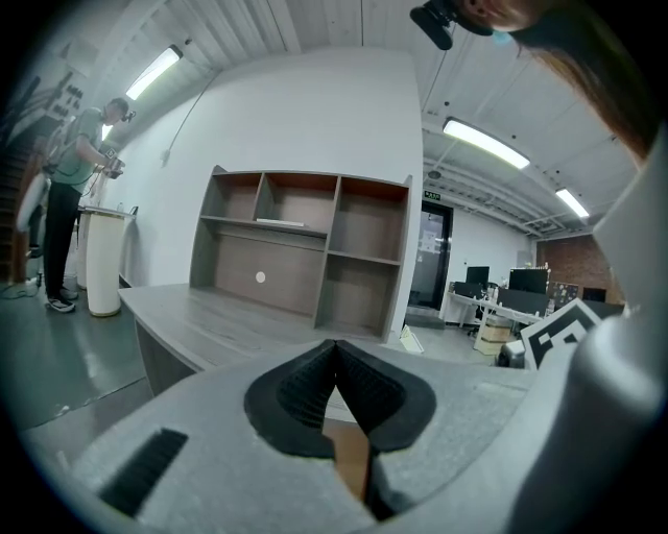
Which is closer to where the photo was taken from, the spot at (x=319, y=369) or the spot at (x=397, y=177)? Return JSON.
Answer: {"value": "spot at (x=319, y=369)"}
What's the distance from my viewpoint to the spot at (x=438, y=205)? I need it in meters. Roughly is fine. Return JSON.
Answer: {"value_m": 3.17}
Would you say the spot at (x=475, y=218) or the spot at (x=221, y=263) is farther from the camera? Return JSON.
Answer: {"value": "spot at (x=475, y=218)"}
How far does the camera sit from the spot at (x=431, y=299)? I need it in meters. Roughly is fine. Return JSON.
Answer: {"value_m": 3.21}
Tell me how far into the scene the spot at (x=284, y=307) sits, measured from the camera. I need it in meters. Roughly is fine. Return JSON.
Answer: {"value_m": 0.66}
